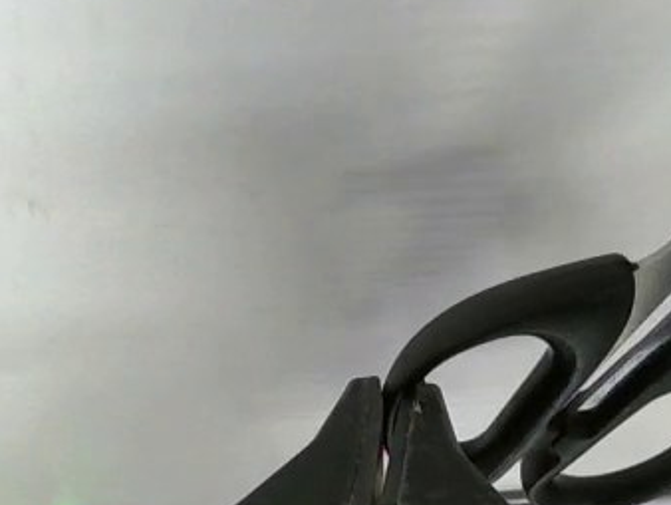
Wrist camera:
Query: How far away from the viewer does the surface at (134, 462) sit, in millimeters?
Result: 270 millimeters
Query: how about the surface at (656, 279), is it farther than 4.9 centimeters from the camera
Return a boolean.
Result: True
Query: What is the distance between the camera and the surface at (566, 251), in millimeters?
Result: 213 millimeters
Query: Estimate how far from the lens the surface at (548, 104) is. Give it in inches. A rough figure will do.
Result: 7 inches
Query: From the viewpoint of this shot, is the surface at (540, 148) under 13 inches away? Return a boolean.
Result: True
